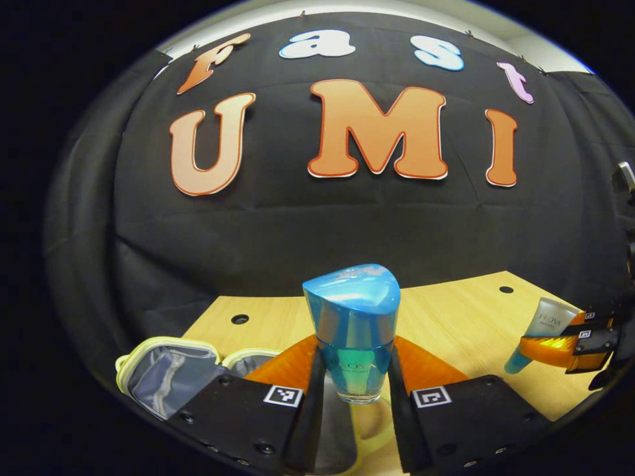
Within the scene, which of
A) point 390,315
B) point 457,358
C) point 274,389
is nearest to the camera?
point 274,389

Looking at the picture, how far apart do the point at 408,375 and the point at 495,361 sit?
0.418m

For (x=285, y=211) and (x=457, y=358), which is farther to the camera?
(x=285, y=211)

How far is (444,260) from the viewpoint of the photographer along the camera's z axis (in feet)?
1.918

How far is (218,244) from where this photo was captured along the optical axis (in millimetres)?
616

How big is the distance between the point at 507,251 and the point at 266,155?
0.874 metres

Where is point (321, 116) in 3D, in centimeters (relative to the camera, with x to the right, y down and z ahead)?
(-0.7, -34.7, 45.6)

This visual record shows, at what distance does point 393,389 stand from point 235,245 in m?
0.616

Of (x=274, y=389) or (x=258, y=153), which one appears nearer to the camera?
(x=274, y=389)

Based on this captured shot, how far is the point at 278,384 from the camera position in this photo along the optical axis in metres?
0.075

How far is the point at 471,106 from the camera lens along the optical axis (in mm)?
385

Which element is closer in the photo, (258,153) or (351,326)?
(351,326)

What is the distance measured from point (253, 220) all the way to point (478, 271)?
2.539 ft

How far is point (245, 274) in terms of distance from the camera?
65.3 centimetres

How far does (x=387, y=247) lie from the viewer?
0.582 meters

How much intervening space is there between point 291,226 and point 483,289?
657 millimetres

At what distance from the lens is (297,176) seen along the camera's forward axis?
1.709ft

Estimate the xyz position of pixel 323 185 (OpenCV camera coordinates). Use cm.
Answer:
(1.1, -15.2, 52.6)

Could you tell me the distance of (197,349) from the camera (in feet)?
1.072

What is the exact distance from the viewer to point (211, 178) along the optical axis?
1.738 ft

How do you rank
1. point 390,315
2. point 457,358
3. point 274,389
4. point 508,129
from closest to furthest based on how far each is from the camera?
point 274,389 → point 390,315 → point 457,358 → point 508,129

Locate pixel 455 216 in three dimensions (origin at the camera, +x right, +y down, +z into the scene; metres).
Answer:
(0.402, -0.076, 0.525)

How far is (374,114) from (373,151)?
0.384ft
